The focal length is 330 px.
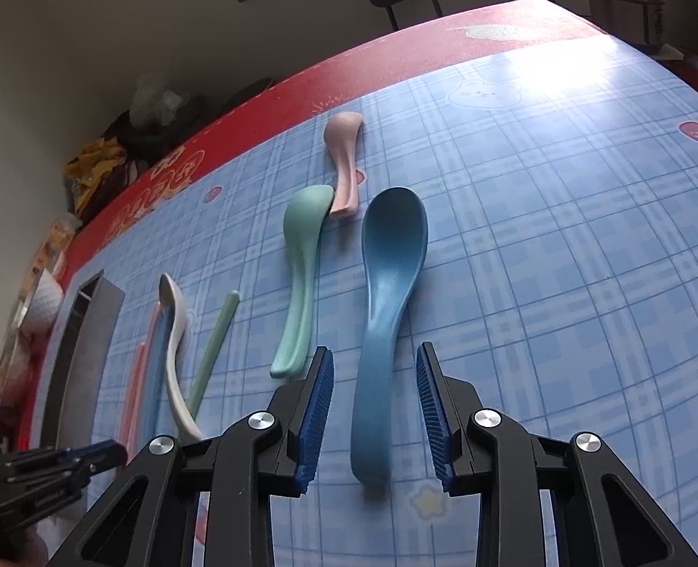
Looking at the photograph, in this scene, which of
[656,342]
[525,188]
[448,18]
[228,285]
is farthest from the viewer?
[448,18]

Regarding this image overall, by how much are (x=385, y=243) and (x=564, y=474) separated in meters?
0.13

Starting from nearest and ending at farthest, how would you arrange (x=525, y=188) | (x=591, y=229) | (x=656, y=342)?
1. (x=656, y=342)
2. (x=591, y=229)
3. (x=525, y=188)

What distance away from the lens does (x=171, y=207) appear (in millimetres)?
386

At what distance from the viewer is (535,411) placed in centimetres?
10.9

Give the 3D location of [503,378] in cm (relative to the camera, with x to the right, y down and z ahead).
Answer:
(6.3, 3.9, 12.3)

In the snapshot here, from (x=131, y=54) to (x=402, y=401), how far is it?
1507mm

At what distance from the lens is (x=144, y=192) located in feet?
1.67

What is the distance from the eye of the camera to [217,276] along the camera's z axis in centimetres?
24.9

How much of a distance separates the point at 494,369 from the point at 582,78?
248mm

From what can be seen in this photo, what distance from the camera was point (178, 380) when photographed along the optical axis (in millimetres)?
212

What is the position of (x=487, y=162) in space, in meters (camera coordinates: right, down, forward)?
(0.084, -0.075, 0.185)

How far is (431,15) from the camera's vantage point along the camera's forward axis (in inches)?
32.38

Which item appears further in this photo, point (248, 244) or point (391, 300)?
point (248, 244)

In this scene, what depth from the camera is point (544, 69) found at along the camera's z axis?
8.29 inches

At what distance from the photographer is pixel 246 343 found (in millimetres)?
198

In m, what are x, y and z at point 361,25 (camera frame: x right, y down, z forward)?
(0.026, -0.875, 0.894)

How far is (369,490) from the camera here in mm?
123

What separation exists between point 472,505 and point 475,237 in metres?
0.13

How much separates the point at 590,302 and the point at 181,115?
1.23 m

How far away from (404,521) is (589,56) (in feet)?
1.23

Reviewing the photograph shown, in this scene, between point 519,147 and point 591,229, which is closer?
point 591,229

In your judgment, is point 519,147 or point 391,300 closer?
point 391,300
